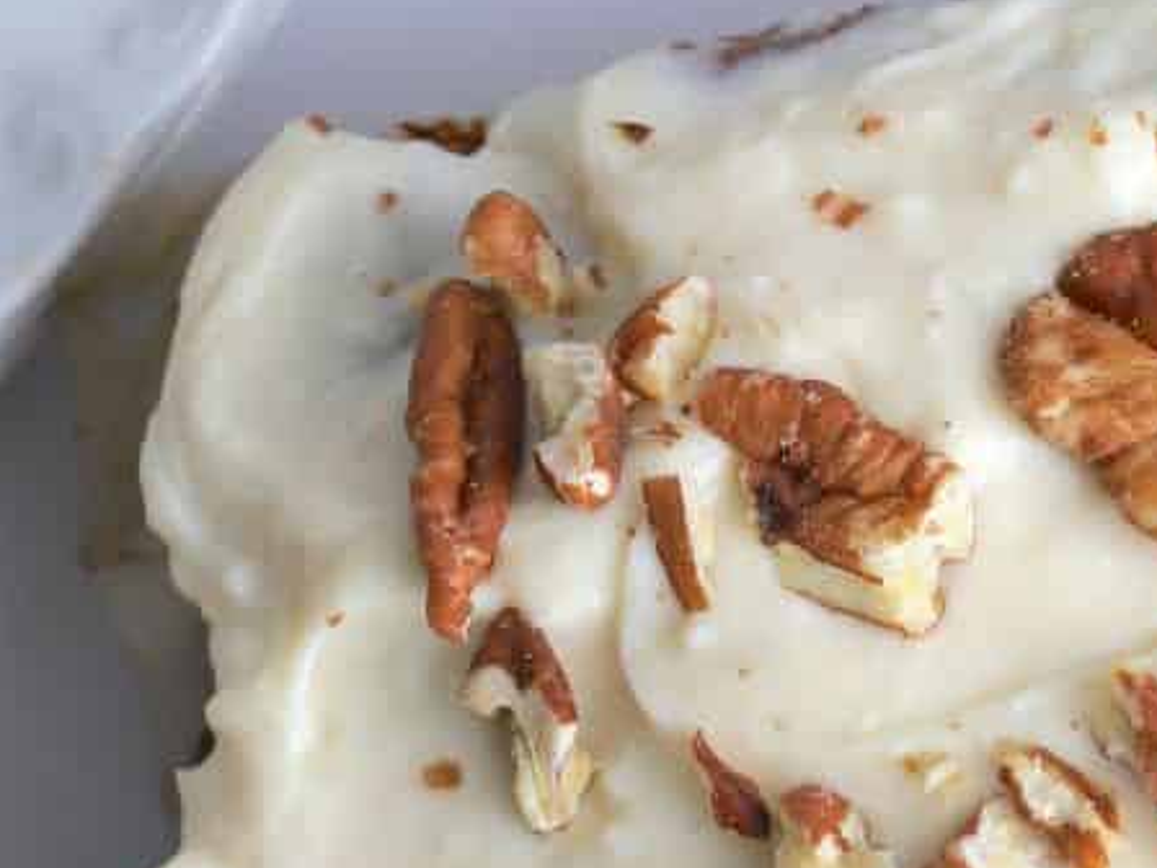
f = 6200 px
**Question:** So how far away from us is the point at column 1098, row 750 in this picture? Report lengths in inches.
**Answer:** The camera is separated from the point at column 1098, row 750 by 14.8 in.

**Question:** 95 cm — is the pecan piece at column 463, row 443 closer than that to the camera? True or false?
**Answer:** true

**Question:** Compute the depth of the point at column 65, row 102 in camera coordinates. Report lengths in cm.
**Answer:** From the lens, the point at column 65, row 102 is about 41.6 cm away.

